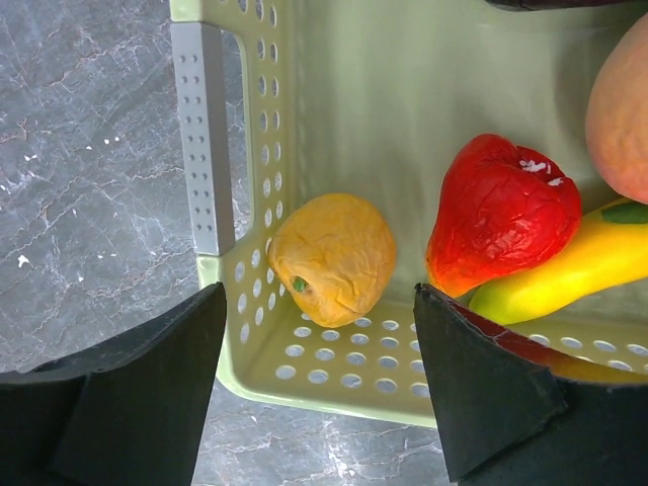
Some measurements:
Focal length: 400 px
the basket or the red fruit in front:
The red fruit.
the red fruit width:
4.9 centimetres.
